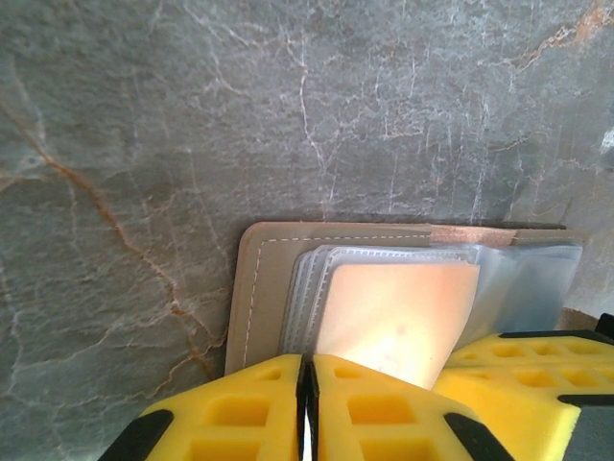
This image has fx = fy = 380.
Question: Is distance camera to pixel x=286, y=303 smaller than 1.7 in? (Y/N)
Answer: N

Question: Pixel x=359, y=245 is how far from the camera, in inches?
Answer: about 3.7 in

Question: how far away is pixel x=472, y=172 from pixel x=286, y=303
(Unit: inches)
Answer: about 2.8 in

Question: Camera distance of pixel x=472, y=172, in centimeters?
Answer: about 11.4 cm

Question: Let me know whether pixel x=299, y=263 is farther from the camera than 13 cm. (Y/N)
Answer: N

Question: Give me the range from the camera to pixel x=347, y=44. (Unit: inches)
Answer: about 3.1 in

